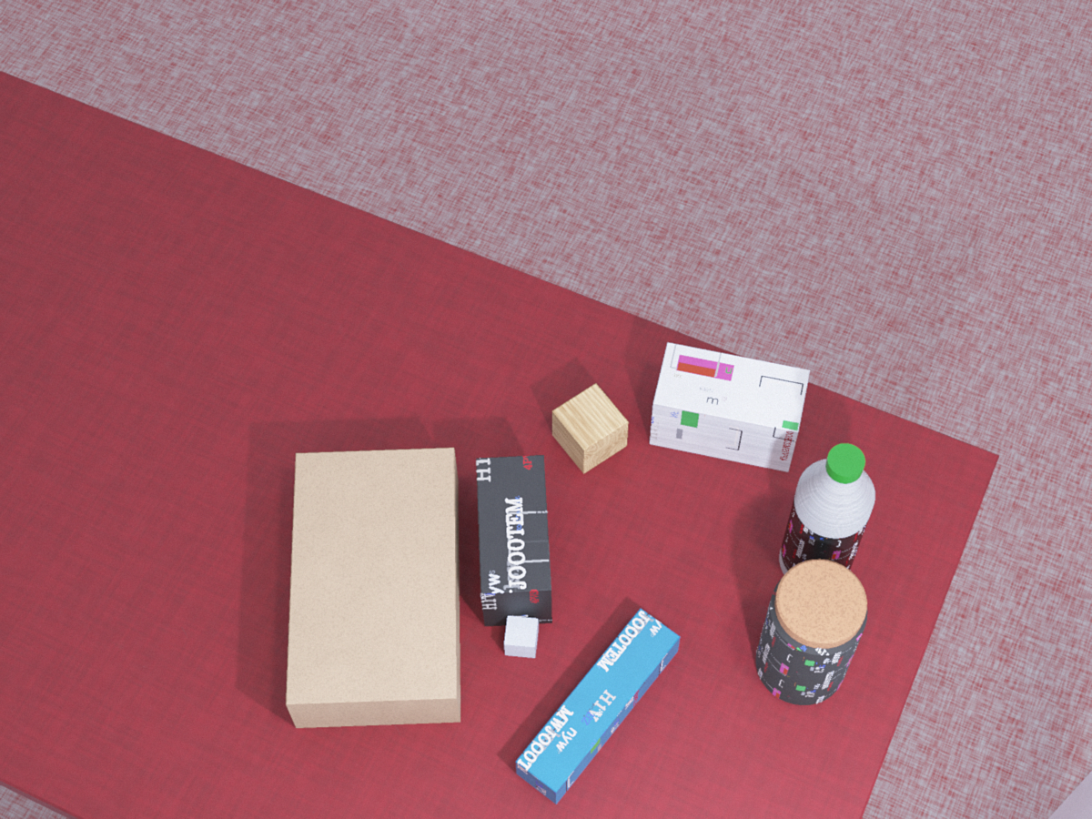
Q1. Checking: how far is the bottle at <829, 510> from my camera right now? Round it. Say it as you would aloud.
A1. one hundred forty-one centimetres

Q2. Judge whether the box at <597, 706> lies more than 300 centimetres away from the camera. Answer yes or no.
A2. no

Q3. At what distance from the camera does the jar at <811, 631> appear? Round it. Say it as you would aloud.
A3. one hundred thirty-seven centimetres

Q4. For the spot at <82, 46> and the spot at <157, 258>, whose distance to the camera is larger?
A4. the spot at <82, 46>

